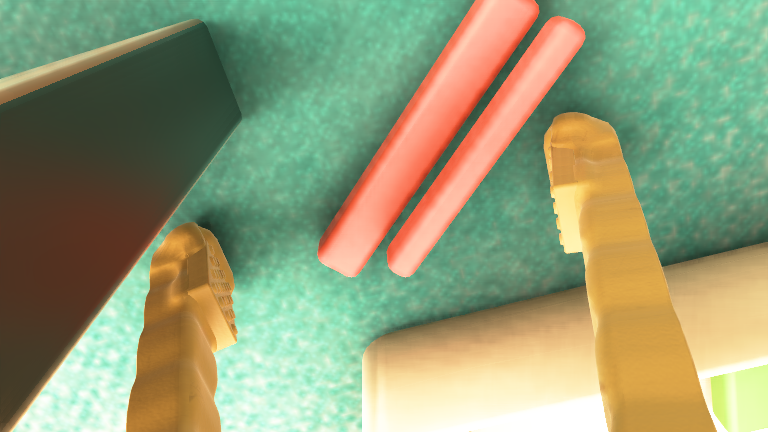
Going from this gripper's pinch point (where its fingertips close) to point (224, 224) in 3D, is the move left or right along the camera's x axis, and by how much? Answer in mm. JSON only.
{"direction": "left", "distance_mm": 47}

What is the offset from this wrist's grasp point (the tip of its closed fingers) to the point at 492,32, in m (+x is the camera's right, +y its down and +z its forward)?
(0.027, -0.042, -0.030)

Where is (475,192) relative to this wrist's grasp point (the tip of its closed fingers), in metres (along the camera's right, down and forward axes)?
(0.028, -0.004, 0.001)

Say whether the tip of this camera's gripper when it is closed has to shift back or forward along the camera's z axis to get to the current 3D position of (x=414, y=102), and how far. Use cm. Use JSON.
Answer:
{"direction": "back", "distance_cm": 2.0}

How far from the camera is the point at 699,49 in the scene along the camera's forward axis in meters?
0.160

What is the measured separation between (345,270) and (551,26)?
0.085 m

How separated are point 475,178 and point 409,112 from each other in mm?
26

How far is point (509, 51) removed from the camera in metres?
0.146

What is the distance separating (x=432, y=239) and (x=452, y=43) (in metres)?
0.050

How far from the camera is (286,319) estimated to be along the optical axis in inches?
7.50

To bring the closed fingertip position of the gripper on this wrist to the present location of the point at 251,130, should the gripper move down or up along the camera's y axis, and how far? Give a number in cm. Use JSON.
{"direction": "up", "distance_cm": 2.1}

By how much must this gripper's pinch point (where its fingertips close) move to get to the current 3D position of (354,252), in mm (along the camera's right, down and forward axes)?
(-8, 13, -7)

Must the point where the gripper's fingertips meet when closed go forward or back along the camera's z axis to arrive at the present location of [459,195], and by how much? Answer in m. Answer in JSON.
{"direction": "back", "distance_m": 0.029}

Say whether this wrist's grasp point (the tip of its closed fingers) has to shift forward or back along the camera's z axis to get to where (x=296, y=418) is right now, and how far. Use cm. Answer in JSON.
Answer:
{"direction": "forward", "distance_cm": 3.4}

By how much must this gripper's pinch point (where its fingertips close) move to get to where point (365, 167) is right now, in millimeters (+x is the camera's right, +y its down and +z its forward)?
(-5, -11, -3)

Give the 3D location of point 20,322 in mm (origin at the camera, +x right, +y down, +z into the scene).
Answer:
(-38, 11, 61)

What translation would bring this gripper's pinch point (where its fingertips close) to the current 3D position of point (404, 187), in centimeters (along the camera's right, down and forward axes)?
(0.6, -0.5, -1.4)

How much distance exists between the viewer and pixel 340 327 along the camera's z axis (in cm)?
19.2

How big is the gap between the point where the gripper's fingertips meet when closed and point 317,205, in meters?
0.019

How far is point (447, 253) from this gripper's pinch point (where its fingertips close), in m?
0.027
